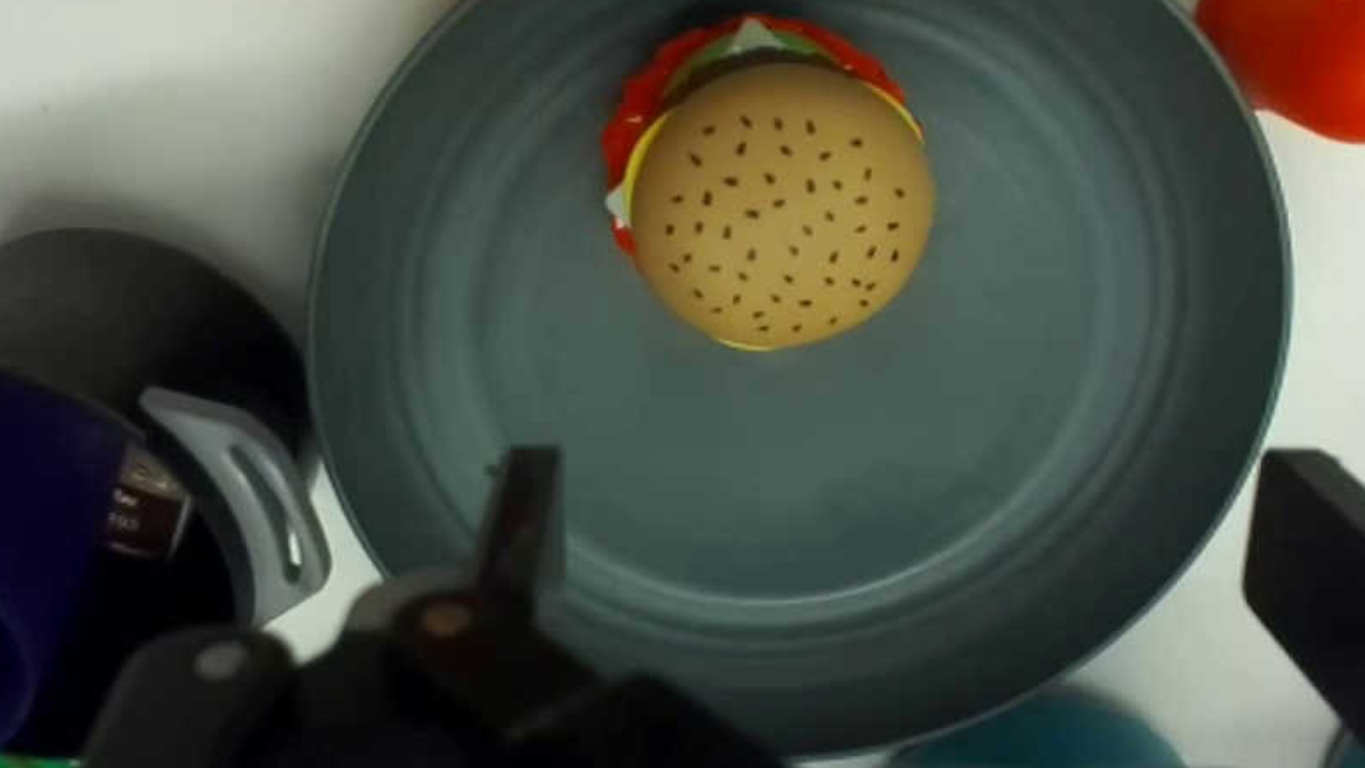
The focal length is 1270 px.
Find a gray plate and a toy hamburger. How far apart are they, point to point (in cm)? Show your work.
Gray plate: at (1039, 376), depth ≈ 36.4 cm
Toy hamburger: at (782, 202), depth ≈ 27.1 cm
Offset across the image ≈ 9.2 cm
Depth offset = 36.4 - 27.1 = 9.3 cm
Distance = sqrt(offset across the image^2 + depth offset^2) = sqrt(9.2^2 + 9.3^2) = 13.1 cm
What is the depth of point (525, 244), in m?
0.34
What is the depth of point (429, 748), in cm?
11.2
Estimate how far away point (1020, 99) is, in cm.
33.0
